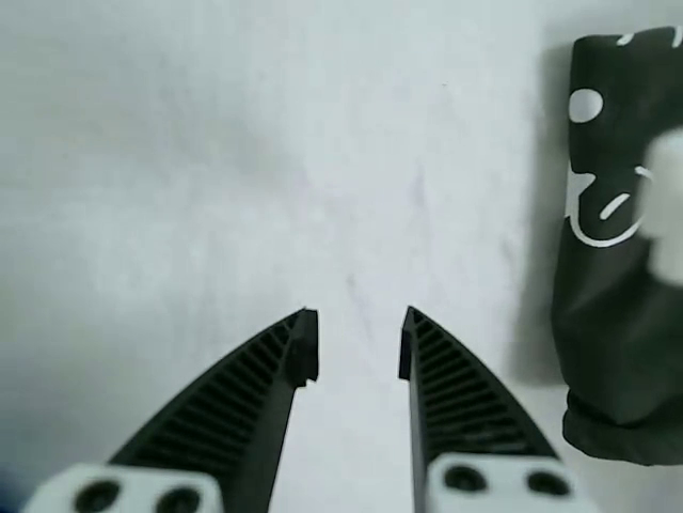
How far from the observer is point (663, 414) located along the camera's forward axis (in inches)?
6.46

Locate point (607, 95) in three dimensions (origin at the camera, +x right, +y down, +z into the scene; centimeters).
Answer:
(8.0, -4.8, 14.4)

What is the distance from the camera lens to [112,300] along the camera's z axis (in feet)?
0.602

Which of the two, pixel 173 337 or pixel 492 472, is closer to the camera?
pixel 492 472

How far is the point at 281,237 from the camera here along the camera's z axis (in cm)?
17.4

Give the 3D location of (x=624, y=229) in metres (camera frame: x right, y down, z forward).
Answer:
(0.090, -0.009, 0.154)

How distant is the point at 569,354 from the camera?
0.566ft

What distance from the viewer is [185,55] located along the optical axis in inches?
6.01

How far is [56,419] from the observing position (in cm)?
20.2

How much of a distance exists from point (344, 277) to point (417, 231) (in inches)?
1.26

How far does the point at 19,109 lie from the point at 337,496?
0.197 meters

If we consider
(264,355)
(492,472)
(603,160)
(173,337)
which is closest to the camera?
(492,472)

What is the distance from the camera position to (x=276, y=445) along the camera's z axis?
0.105m

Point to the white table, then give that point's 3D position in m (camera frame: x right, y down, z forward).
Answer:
(193, 160), at (-0.050, -0.033, 0.165)

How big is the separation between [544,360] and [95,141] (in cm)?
18.5

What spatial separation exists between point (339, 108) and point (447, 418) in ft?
0.349

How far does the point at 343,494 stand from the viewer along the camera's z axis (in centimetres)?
21.9

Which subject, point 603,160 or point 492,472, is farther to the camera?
point 603,160
